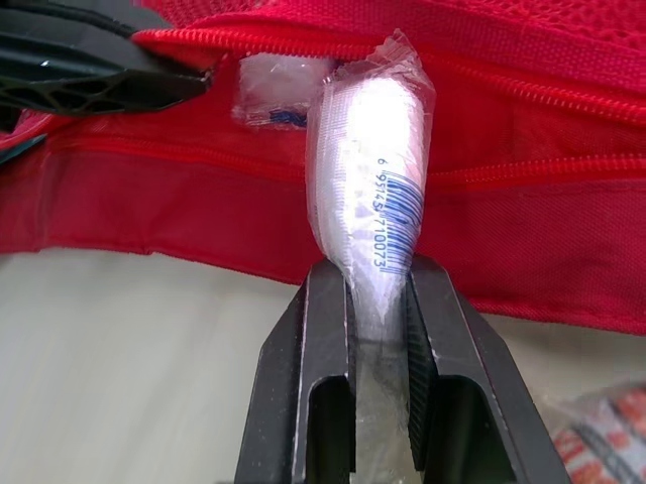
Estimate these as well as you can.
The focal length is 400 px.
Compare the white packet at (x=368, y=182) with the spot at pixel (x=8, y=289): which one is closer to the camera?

white packet at (x=368, y=182)

